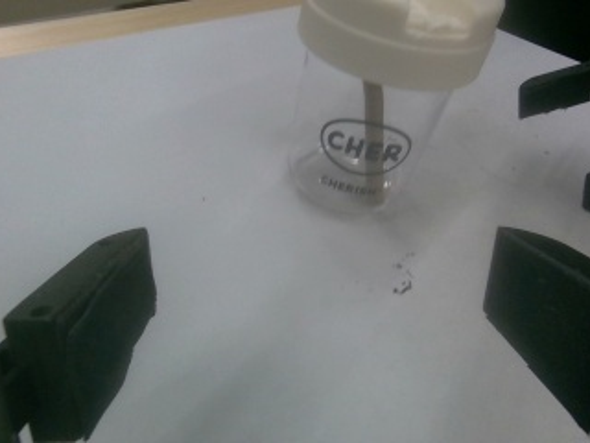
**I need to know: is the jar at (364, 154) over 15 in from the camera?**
nope

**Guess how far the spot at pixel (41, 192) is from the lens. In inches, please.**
8.1

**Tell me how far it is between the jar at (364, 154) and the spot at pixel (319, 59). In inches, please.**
1.9

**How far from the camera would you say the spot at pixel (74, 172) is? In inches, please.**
8.6

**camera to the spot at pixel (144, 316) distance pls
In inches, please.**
3.4

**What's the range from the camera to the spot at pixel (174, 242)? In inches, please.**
7.8

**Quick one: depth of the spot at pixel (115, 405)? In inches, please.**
5.6

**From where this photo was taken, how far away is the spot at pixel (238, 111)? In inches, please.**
11.2

